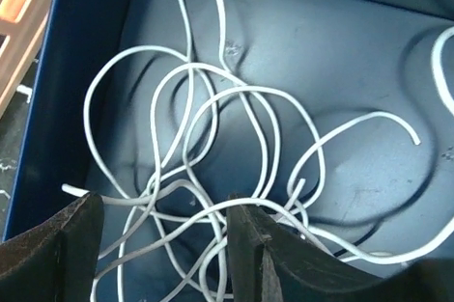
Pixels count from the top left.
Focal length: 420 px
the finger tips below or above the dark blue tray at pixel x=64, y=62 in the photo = Below.
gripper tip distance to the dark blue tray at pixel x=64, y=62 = 5.8 cm.
